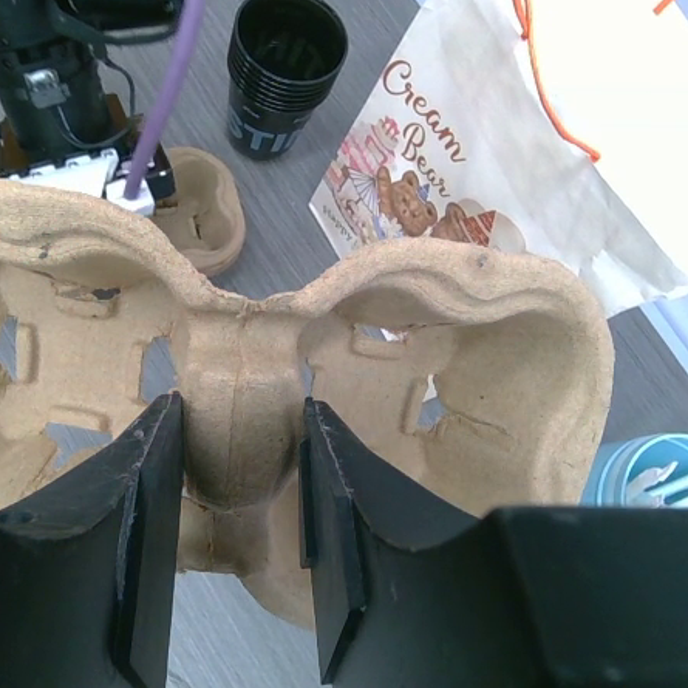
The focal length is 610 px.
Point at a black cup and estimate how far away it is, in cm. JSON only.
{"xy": [288, 48], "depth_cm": 51.6}
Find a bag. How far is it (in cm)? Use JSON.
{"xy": [552, 113], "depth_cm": 29.7}
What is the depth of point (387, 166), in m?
0.443
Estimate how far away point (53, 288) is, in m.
0.178
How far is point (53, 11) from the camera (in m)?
0.285
